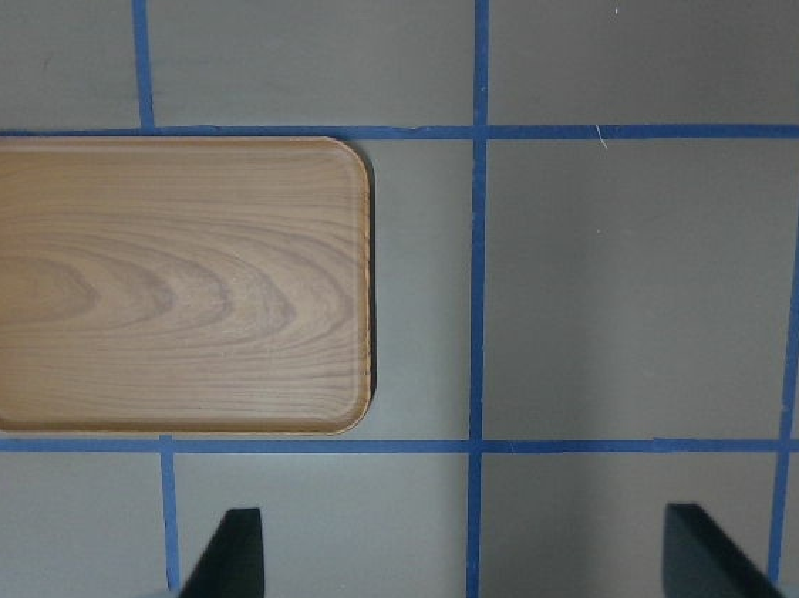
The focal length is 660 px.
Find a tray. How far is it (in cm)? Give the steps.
Pixel: (158, 284)
Edge pixels: (159, 138), (159, 431)
Size in pixels = 431 - 138 = 293 px
Actual size: about 22.3 cm
Depth = focal length * actual size / size in pixels = 660 * 22.3 / 293 = 50.2 cm
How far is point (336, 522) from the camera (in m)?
0.524
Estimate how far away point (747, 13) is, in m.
0.466
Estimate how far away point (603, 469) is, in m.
0.517
